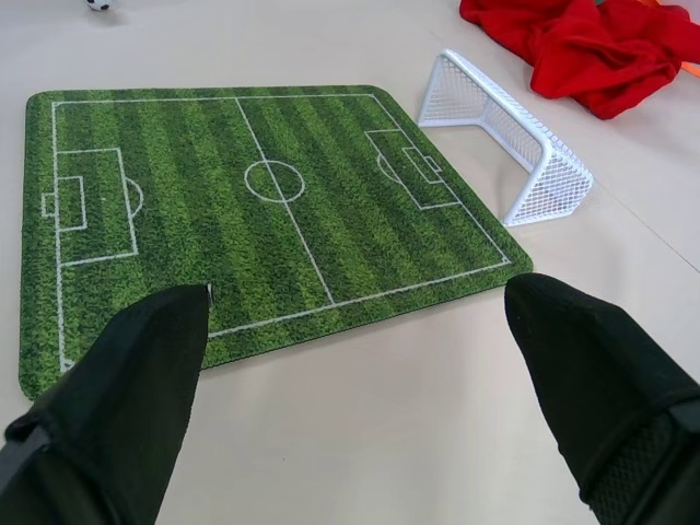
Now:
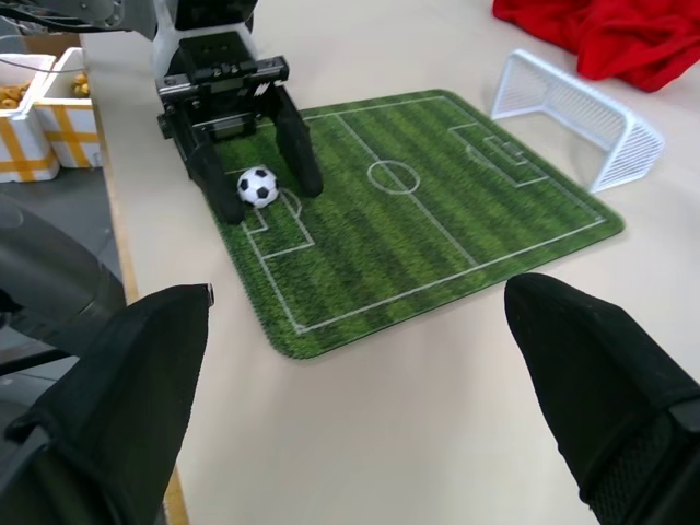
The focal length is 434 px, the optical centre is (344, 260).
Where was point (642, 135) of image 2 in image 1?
[564, 168]
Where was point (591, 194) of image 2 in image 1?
[503, 228]
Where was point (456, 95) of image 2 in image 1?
[388, 95]
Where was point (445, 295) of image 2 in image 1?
[278, 339]
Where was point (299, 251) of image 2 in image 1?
[113, 260]
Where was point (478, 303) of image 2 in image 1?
[321, 351]
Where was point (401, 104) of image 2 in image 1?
[320, 97]
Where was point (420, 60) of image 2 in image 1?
[360, 51]
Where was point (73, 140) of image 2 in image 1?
hidden
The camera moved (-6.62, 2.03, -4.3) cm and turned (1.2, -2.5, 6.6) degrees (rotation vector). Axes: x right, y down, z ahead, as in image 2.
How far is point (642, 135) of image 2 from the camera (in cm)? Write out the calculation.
Match in image 1: (564, 168)
Lens distortion: small
Without the rotation = (564, 168) rotated by (-1.2, 2.5, -6.6) degrees = (575, 149)
Parallax in x = 575 - 642 = -67 px
Pixels from centre = 575 - 344 = 231 px
Depth = (focal length * move right - pixels from centre * move ahead) / parallax = (434 * (-6.62) - 231 * (-4.3)) / (-67) = (-2873.08 - (-993.3)) / (-67) = -1879.78 / (-67) = 28.1 cm
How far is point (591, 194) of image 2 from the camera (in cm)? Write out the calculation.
Match in image 1: (503, 228)
Lens distortion: small
Without the rotation = (503, 228) rotated by (-1.2, 2.5, -6.6) degrees = (520, 217)
Parallax in x = 520 - 591 = -71 px
Pixels from centre = 520 - 344 = 176 px
Depth = (focal length * move right - pixels from centre * move ahead) / parallax = (434 * (-6.62) - 176 * (-4.3)) / (-71) = (-2873.08 - (-756.8)) / (-71) = -2116.28 / (-71) = 29.8 cm
